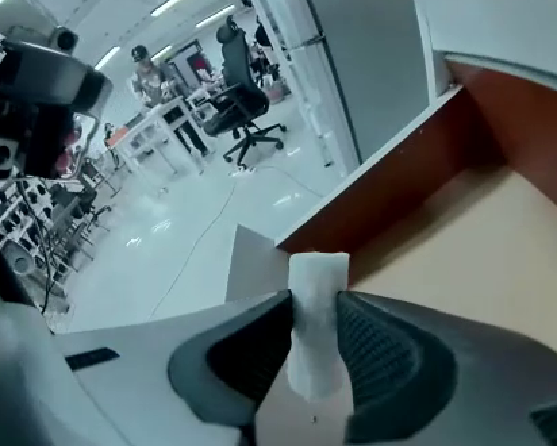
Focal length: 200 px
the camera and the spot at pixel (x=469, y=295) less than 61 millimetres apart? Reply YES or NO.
NO
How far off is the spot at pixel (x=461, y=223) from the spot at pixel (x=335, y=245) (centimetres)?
The distance is about 17.0 centimetres.
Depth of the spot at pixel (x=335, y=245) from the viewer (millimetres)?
Approximately 292 millimetres.
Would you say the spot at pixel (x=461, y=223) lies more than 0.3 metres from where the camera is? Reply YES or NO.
NO
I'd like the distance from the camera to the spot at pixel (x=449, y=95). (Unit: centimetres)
Roughly 13.0 centimetres from the viewpoint.
